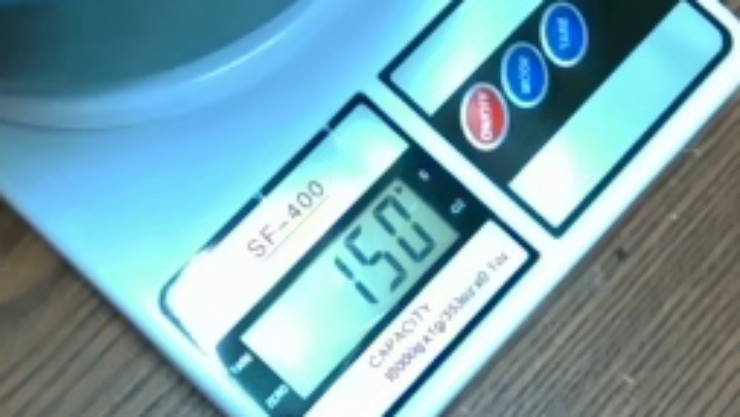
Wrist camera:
true length of the display seen at 386,249: 0.051 meters.
the display seen at 386,249 aperture needed: 0.021 meters.
camera range to the display seen at 386,249: 0.213 meters.
